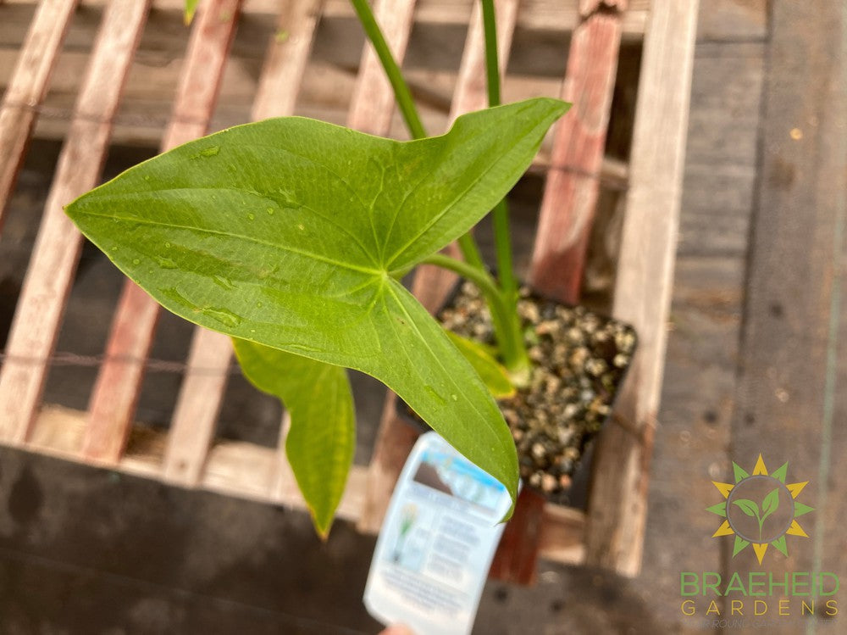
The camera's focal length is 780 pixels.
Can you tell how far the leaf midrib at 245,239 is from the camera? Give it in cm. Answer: 26.9
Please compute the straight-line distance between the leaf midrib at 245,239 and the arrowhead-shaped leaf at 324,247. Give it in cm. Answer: 2.9
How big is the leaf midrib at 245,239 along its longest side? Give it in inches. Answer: 4.2
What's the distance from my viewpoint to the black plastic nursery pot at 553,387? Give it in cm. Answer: 44.2
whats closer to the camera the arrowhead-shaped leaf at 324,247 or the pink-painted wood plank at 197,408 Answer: arrowhead-shaped leaf
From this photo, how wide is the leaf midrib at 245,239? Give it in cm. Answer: 0.2
